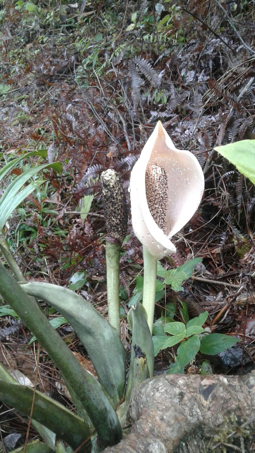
The green flower stalk @ (x=162, y=202): how wide in cm? Round it. about 9 cm
The serrated green leaf @ (x=216, y=343): how wide in cm? Round it. about 3 cm
What's your best estimate of how long the green flower stalk @ (x=162, y=202) is in cm? Round it. about 29 cm
